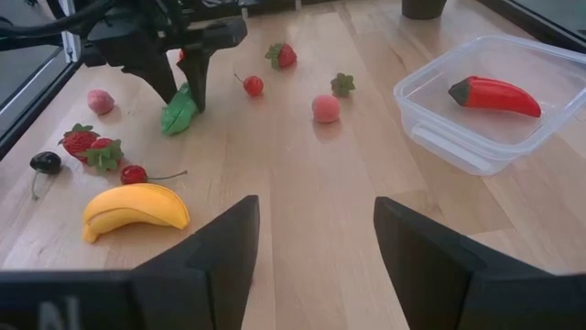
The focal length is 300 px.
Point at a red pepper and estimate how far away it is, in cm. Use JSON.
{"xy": [479, 92], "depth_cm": 30.4}
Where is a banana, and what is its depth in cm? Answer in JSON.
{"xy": [141, 202], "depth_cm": 24.7}
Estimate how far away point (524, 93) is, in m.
0.296
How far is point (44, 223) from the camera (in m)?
0.283
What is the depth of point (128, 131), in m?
0.370
